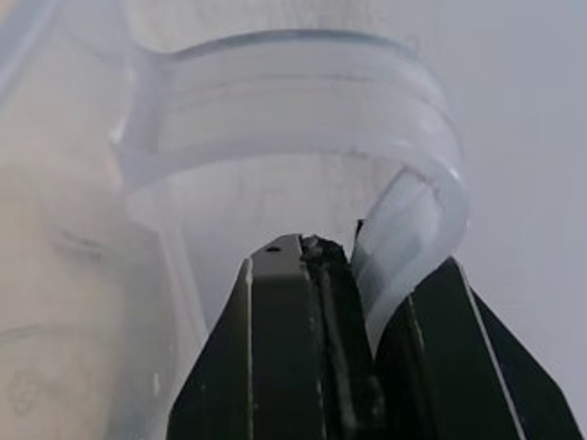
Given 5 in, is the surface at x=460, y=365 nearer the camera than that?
Yes.
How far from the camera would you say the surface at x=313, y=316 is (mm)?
67 mm.
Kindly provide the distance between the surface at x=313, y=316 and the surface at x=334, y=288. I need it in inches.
0.2 in.
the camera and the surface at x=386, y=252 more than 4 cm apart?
Yes.
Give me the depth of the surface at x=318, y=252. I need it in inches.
3.0 in.
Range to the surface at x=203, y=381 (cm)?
6.5 cm.
